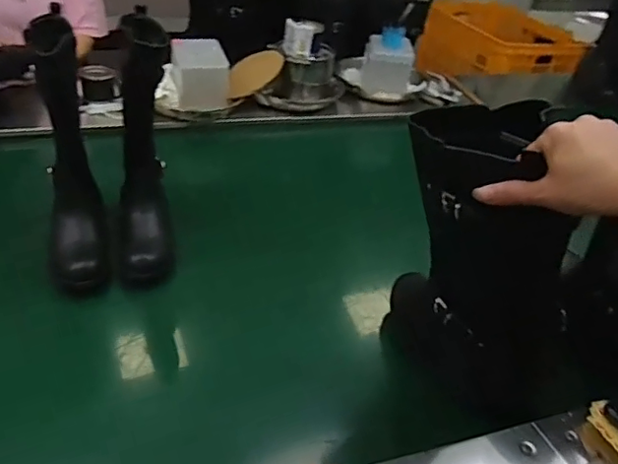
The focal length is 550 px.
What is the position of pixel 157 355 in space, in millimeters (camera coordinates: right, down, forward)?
(-305, 248, 1075)

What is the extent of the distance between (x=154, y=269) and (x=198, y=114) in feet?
1.59

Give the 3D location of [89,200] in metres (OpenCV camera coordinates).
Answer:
(-0.319, -0.044, 0.784)

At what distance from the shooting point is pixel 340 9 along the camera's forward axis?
1517 millimetres

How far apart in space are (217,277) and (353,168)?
1.585ft

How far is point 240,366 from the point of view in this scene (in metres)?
1.60

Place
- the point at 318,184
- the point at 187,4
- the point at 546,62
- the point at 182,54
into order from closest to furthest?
the point at 182,54
the point at 318,184
the point at 187,4
the point at 546,62

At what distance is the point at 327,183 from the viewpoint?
152.1 cm

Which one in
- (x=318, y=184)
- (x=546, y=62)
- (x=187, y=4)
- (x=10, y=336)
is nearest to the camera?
(x=10, y=336)

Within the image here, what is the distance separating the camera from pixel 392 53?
4.460ft

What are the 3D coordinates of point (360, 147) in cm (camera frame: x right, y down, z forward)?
(13.1, -21.7, 145.7)

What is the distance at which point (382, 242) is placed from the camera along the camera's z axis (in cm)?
156.2

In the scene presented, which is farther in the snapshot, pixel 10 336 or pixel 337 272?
pixel 337 272

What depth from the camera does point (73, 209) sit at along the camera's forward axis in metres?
0.76

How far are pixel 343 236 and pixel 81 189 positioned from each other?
0.92 m

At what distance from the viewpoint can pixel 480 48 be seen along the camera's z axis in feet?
7.55

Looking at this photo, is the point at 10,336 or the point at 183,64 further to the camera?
the point at 183,64

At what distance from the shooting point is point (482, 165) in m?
0.52

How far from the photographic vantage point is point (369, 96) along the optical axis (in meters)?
1.45

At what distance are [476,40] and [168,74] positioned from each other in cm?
152.0

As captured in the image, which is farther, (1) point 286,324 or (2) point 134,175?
(1) point 286,324

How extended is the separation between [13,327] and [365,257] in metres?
1.00

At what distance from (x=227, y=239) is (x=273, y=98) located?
437 mm
